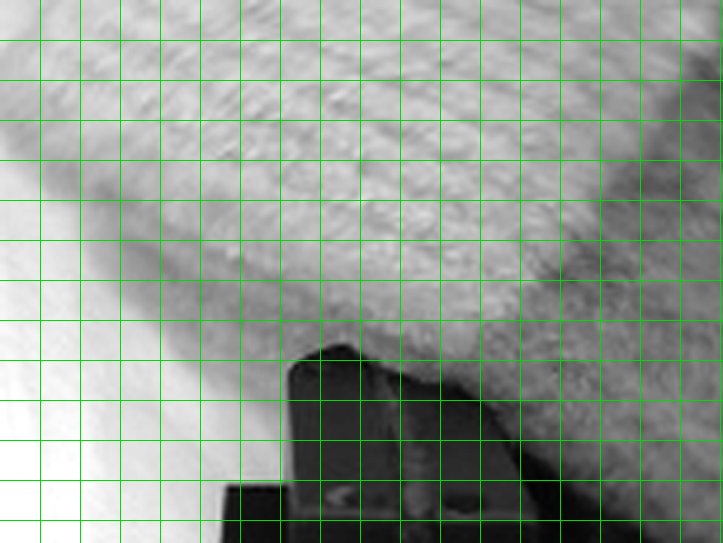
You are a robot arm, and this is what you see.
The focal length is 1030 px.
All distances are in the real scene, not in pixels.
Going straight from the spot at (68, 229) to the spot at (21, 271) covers 8 mm.
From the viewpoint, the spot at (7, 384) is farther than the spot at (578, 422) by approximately 32 mm.
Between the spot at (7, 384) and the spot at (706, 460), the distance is 79 mm.
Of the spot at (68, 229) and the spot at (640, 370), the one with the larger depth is the spot at (68, 229).
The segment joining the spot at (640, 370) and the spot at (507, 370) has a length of 11 mm.
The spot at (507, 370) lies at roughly 91 mm from the camera.
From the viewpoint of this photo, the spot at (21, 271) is 128 mm away.
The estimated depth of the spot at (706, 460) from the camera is 89 mm.
